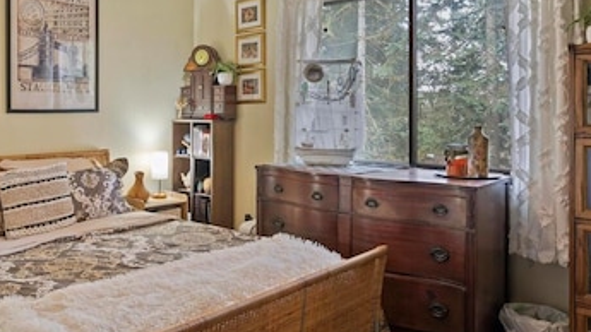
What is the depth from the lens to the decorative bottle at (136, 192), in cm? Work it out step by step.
Opposite edges: (144, 172), (130, 206)
True size across the view ~ 29.6 cm
Apparent size = sqrt((144 - 130)**2 + (206 - 172)**2) = 37 px
Focal length ~ 510 px
Distance from the camera = focal length * true size / apparent size = 510 * 29.6 / 37 = 408.0 cm
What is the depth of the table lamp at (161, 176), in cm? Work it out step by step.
Opposite edges: (159, 151), (159, 196)
True size across the view ~ 39.6 cm
Apparent size = 196 - 151 = 45 px
Distance from the camera = focal length * true size / apparent size = 510 * 39.6 / 45 = 448.8 cm
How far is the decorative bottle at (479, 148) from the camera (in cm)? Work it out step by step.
Opposite edges: (478, 124), (478, 178)
True size across the view ~ 31.0 cm
Apparent size = 178 - 124 = 54 px
Distance from the camera = focal length * true size / apparent size = 510 * 31.0 / 54 = 292.8 cm
